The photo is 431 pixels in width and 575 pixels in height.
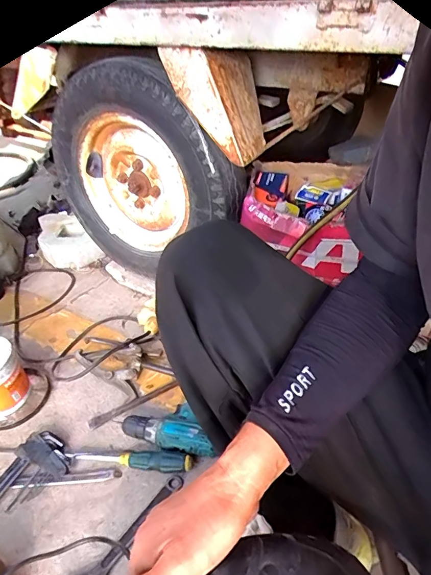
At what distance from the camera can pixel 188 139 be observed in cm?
80.8

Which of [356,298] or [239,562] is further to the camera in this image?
[356,298]

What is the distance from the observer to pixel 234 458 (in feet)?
1.002

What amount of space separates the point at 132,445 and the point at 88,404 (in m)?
0.142

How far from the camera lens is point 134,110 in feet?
2.844

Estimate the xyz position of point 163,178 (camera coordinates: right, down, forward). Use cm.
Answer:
(-11.9, -24.9, 93.1)

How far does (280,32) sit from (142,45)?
0.296m

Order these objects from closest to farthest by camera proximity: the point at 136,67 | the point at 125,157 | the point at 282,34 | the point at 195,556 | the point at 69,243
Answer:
1. the point at 195,556
2. the point at 282,34
3. the point at 136,67
4. the point at 125,157
5. the point at 69,243

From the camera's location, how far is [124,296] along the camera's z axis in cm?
109.6

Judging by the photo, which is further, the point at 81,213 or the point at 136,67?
the point at 81,213

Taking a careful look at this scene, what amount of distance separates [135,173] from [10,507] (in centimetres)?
72.0

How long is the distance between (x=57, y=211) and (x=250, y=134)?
84.7 cm

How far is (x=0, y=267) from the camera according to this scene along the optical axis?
1.142 m

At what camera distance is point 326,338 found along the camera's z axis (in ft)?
1.199

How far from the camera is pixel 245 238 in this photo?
1.409ft

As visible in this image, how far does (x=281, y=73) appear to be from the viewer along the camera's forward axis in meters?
0.829

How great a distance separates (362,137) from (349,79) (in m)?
0.848

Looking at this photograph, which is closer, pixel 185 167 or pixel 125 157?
pixel 185 167

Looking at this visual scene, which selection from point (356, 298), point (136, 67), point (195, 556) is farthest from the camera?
point (136, 67)

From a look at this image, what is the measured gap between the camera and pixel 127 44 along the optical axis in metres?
0.794

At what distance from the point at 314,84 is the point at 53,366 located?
2.595 ft

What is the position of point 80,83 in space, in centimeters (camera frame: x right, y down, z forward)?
(-30.4, -45.9, 91.3)

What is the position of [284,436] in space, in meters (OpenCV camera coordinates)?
(0.054, 0.116, 0.317)
